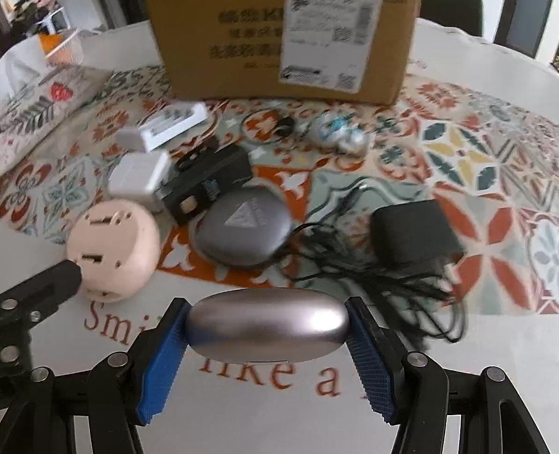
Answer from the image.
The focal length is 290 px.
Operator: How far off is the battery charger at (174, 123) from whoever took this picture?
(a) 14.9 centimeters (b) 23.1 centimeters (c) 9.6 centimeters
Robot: b
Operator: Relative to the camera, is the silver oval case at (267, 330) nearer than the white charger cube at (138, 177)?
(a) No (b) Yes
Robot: b
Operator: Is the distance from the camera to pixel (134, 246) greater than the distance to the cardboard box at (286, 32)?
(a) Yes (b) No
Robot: b
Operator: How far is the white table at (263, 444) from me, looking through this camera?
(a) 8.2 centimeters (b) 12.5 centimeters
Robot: b
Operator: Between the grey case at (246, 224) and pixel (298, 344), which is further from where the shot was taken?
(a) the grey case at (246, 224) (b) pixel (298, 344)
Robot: a
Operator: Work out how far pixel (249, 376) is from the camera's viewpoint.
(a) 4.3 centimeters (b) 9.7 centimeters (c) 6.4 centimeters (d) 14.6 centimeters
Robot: d
